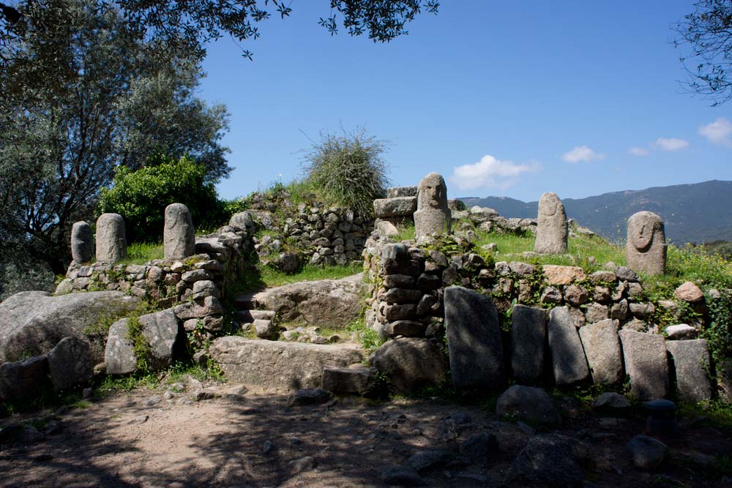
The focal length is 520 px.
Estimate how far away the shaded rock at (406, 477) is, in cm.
451.2
